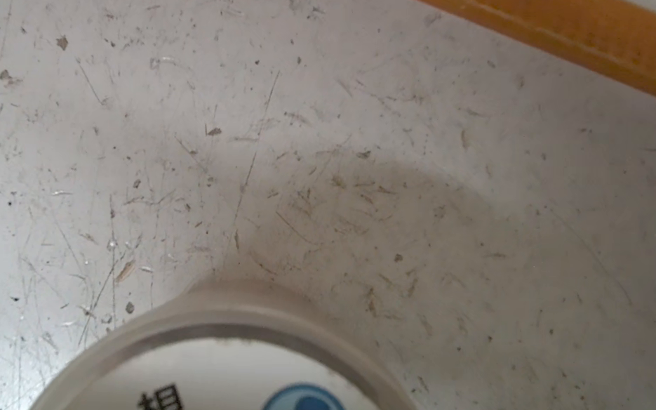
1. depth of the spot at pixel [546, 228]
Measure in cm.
about 18.2 cm
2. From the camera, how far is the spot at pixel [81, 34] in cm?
about 16.2 cm
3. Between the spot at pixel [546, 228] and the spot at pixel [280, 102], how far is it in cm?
about 10.2 cm
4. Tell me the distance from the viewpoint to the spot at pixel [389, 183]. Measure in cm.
about 17.5 cm
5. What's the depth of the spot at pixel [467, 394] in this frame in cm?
about 17.1 cm
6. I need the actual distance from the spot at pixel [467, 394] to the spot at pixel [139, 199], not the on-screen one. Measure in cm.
about 13.0 cm
